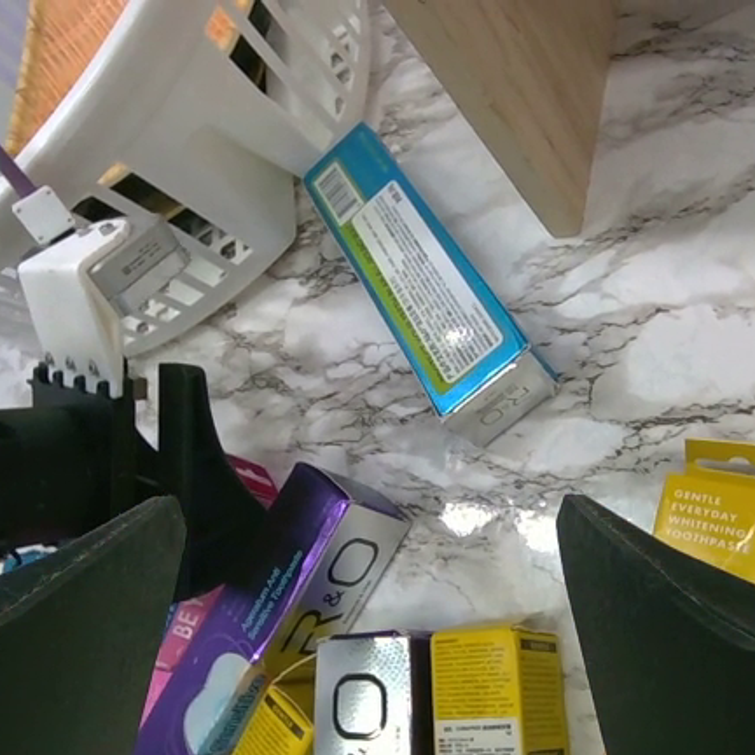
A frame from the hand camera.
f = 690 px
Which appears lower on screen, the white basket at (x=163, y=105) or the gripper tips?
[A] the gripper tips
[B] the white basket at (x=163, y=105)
A
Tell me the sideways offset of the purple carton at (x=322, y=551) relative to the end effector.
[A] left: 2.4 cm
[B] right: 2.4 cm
A
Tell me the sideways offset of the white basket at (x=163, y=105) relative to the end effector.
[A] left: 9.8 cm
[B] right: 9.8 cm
A
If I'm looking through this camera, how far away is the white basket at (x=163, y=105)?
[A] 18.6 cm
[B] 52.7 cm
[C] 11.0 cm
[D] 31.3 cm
D
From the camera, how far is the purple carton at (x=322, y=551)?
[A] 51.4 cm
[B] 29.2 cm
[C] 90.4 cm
B
